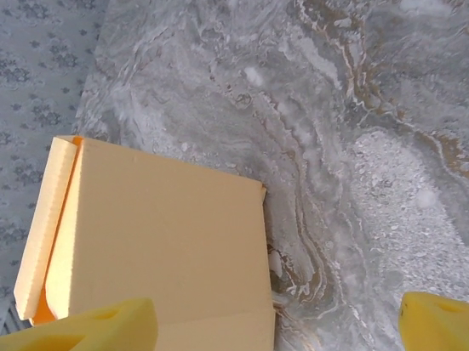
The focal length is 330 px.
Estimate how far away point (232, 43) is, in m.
0.35
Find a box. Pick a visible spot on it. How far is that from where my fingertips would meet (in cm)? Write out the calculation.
Where the fingertips would meet: at (277, 311), depth ≈ 9.3 cm
Box: at (163, 253), depth ≈ 19.4 cm
Forward = object depth - fingertip depth = 19.4 - 9.3 = 10.1 cm
Right of the fingertips ≈ -6.6 cm
Down from the fingertips ≈ 0.5 cm
Distance = √(forward² + right² + down²) = √(10.1² + (-6.6)² + 0.5²) = 12.1 cm
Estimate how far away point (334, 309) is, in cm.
23.1
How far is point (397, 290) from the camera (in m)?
0.21
